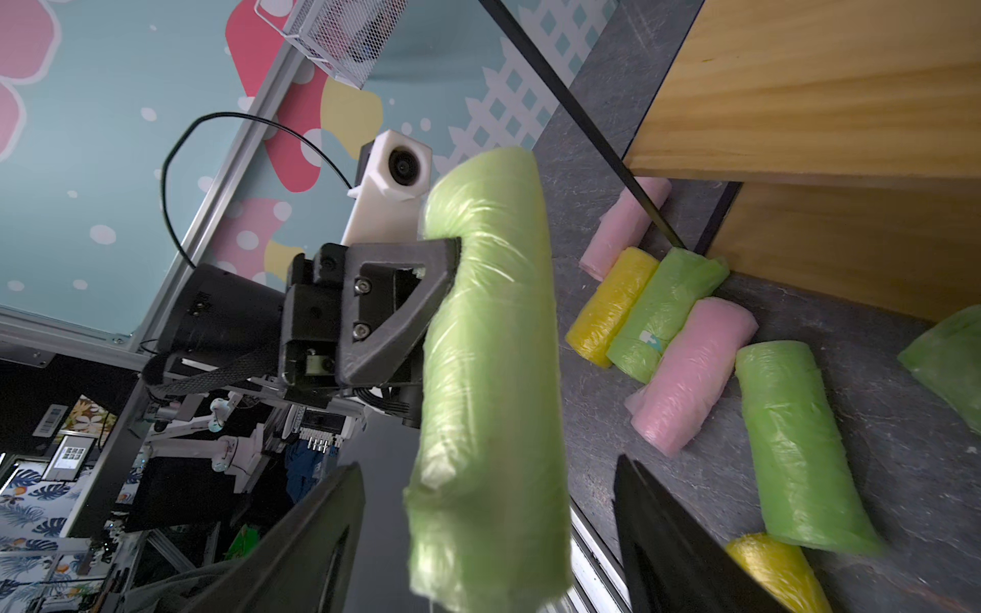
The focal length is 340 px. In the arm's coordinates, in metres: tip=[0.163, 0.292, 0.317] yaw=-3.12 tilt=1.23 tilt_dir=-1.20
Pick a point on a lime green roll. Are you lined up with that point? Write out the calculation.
Lime green roll: at (489, 371)
Where the gripper would land if lowered vertically: (485, 492)
Offset right in the picture ≈ 0.013 m
Offset up in the picture ≈ 0.027 m
Picture right, in the arm's axes = (cos(yaw), sin(yaw)) = (cos(-3.12), sin(-3.12)) = (-1.000, -0.022)
Picture up, in the arm's axes = (-sin(yaw), cos(yaw)) = (0.022, -1.000)
Move = offset right * picture right + offset up * picture up = 0.013 * (-1.000, -0.022) + 0.027 * (0.022, -1.000) = (-0.012, -0.027) m
Goal = tip + move = (0.163, 0.292) + (-0.012, -0.027) = (0.151, 0.265) m
Length of the move = sqrt((-0.012)^2 + (-0.027)^2) = 0.030 m
Lined up (within 0.02 m)? 0.030 >= 0.02, so no
